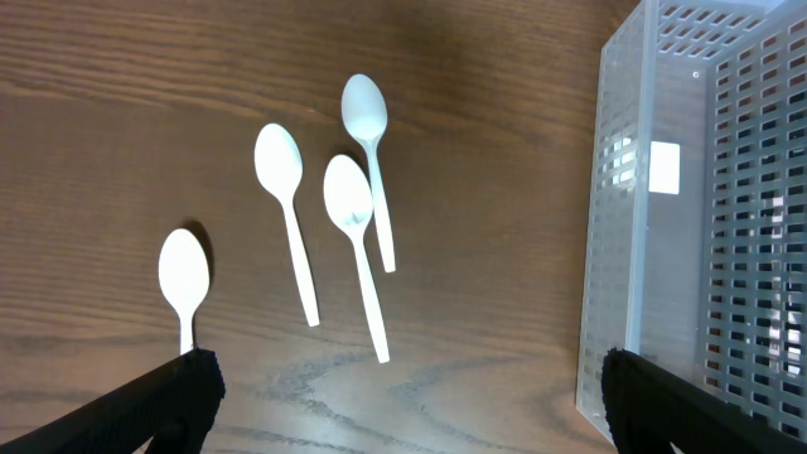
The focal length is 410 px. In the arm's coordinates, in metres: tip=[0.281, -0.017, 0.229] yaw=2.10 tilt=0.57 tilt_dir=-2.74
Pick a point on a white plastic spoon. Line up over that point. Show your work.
White plastic spoon: pixel (183, 271)
Spot straight below the gripper: (381, 302)
Error right in the picture ≈ -0.157 m
Error up in the picture ≈ 0.023 m
Picture right, in the arm's axes = (cos(yaw), sin(yaw)) = (cos(2.10), sin(2.10)) = (-0.505, 0.863)
Picture up, in the arm's axes = (-sin(yaw), cos(yaw)) = (-0.863, -0.505)
Move = error right × picture right + error up × picture up = -0.157 × (-0.505, 0.863) + 0.023 × (-0.863, -0.505) = (0.059, -0.147) m
New position = tip + move = (0.281, -0.017) + (0.059, -0.147) = (0.340, -0.164) m
Length of the move = √(0.059² + (-0.147)²) = 0.158 m
Lined up already (within 0.02 m)? 0.158 ≥ 0.02, so no
